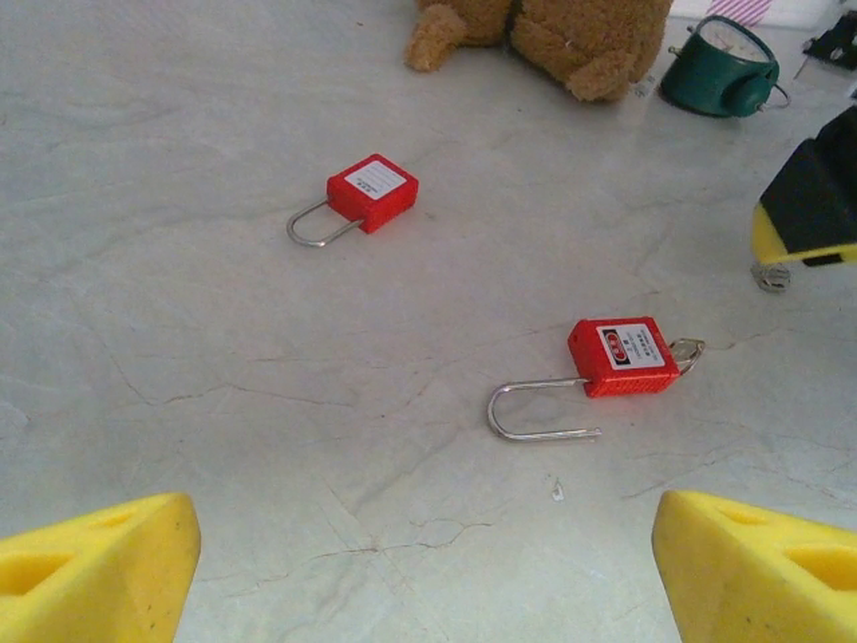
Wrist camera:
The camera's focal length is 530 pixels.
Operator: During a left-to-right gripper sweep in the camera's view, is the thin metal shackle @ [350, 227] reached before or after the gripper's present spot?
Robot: Before
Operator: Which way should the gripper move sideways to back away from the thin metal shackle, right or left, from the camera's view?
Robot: Right
